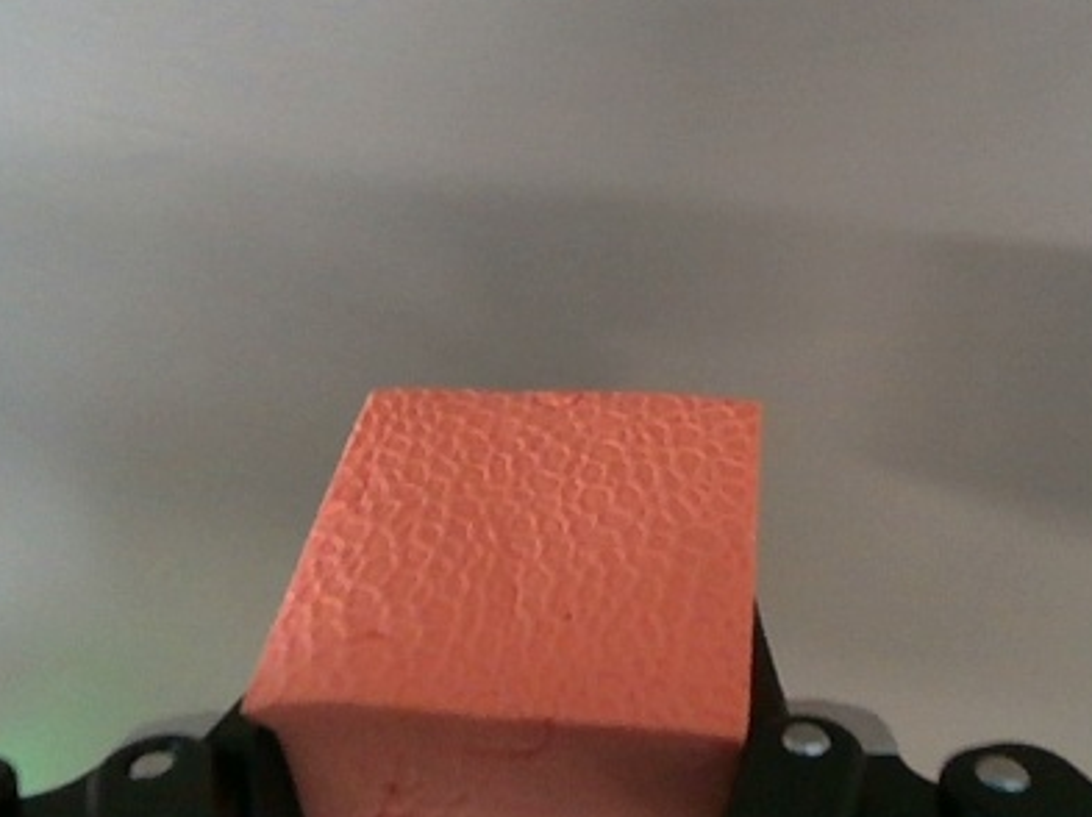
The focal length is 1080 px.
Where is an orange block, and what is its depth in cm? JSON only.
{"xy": [498, 685], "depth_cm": 11.4}
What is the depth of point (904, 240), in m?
0.25
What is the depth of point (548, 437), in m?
0.15
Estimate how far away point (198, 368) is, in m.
0.35
